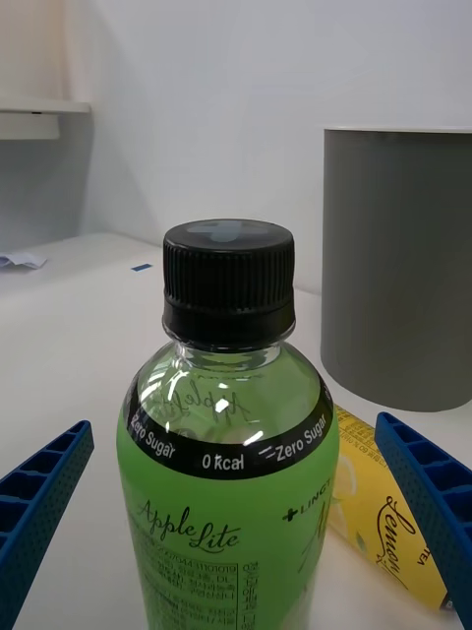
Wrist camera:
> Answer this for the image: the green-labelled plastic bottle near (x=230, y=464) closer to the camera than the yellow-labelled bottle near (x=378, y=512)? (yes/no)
Yes.
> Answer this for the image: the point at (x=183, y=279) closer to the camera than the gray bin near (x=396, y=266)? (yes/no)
Yes.
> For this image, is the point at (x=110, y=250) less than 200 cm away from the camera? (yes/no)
Yes.
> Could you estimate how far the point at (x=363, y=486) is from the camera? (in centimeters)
20.6
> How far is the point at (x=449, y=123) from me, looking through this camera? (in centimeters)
39.7
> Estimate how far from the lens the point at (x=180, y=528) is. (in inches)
3.4
